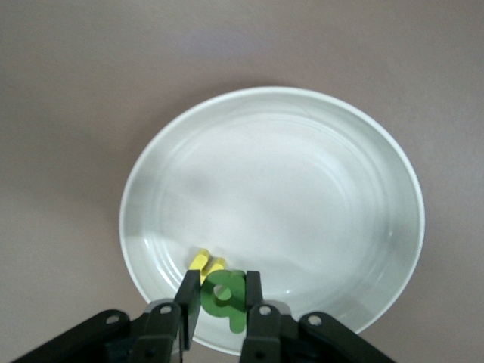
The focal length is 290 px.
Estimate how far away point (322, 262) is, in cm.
22.2
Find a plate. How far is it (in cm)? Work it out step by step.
Location: (280, 179)
Opposite edges: (127, 181), (424, 224)
Size in the image = √((424 - 127)² + (224 - 181)²) = 300 px
Actual size ≈ 18.8 cm
Depth = focal length · actual size / size in the image = 290 · 18.8 / 300 = 18.2 cm
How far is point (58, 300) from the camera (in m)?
0.244
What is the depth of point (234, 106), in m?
0.171
